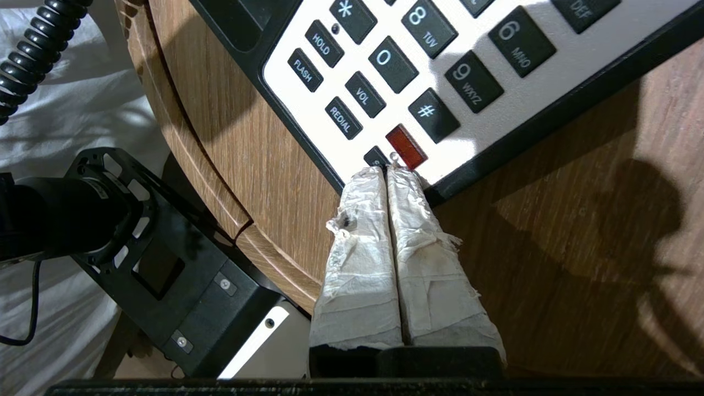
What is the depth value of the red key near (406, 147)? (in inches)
approx. 4.7 in

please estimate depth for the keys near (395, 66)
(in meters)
approx. 0.109 m

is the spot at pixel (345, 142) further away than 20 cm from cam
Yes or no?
no

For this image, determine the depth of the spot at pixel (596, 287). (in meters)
approx. 0.140 m

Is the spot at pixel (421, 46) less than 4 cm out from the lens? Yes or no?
no

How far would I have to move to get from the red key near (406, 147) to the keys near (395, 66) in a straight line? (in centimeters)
approx. 2.6 cm

